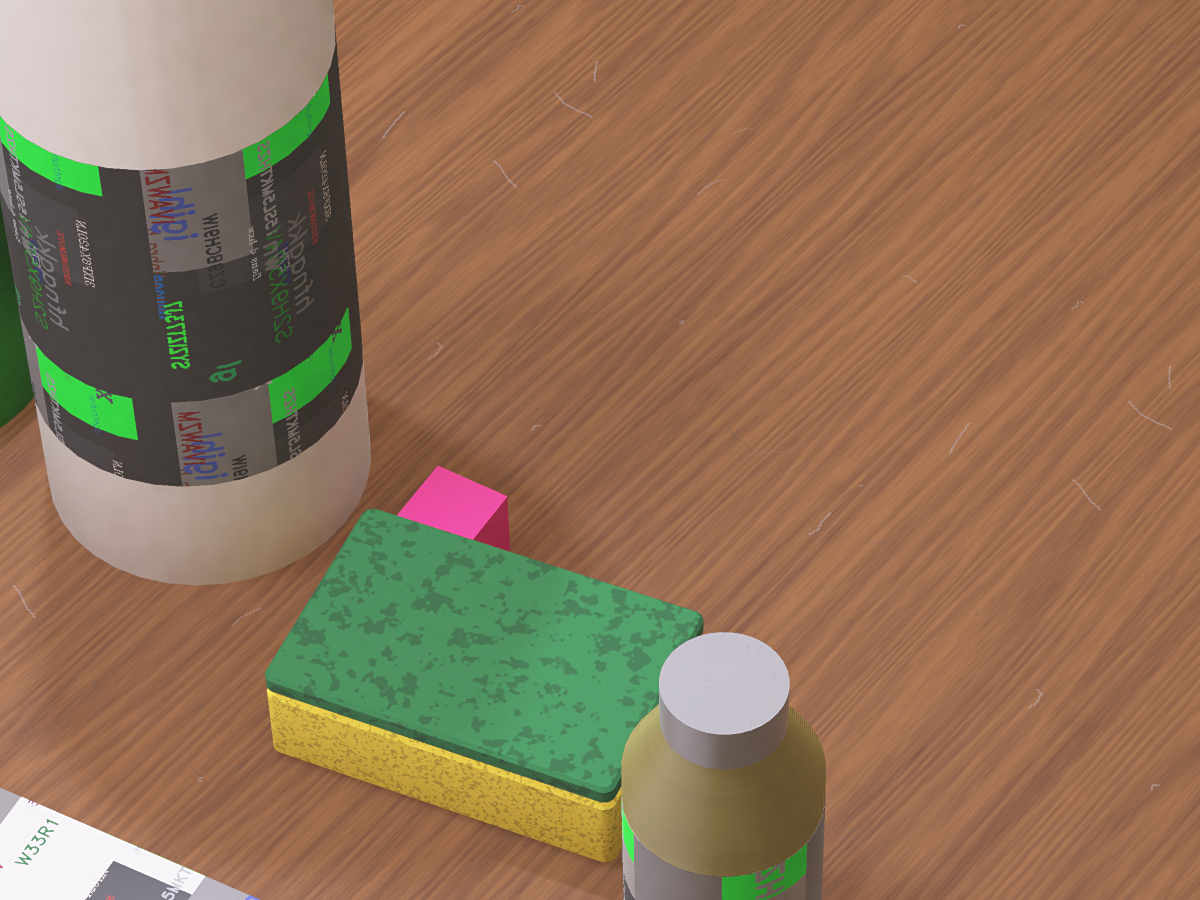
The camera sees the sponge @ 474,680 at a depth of 1.080 metres.
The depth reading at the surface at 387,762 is 1.087 metres.
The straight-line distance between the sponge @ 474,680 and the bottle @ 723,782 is 0.111 metres.
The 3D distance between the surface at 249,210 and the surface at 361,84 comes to 0.229 metres.
